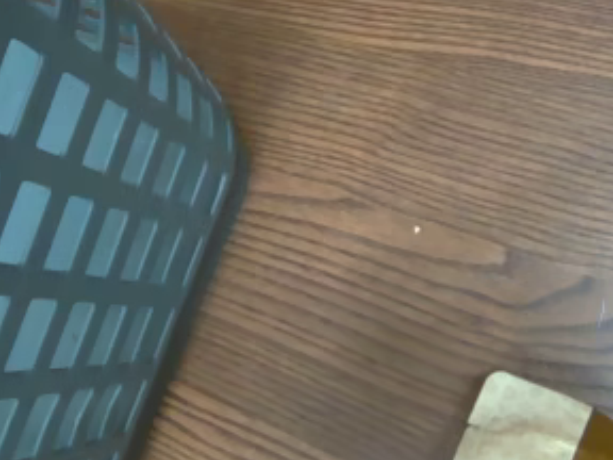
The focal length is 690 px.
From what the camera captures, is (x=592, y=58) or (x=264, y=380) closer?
(x=592, y=58)

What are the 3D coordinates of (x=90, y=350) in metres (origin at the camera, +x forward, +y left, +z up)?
(0.269, 0.084, -0.047)

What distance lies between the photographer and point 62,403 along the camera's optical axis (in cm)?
26.4

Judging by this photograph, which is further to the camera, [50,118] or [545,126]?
[545,126]

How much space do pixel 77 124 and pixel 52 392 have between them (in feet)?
0.332

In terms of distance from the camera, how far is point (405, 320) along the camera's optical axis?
33.0 cm

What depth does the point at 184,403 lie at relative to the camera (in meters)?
0.365

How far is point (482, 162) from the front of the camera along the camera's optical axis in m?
0.331

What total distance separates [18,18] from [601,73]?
0.251 meters

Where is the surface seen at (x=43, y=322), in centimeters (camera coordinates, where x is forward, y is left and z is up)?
(23.7, 8.9, -3.2)

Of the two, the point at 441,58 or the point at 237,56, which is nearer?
the point at 441,58

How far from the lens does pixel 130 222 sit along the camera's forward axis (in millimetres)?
267

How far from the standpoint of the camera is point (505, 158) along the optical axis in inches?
12.89

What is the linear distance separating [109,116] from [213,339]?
0.164 m

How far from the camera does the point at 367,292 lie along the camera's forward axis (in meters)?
0.340

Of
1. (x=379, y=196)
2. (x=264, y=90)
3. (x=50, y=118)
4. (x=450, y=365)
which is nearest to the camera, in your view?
(x=50, y=118)

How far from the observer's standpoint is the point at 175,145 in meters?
0.280

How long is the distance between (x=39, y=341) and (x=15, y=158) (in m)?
0.070

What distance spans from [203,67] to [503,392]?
0.792ft

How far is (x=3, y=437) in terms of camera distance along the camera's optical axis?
23.7 cm

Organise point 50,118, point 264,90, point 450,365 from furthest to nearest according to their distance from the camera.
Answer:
point 264,90
point 450,365
point 50,118

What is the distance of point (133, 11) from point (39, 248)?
87mm

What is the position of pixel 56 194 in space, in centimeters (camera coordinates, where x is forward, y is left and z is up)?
(22.2, 7.9, 1.1)
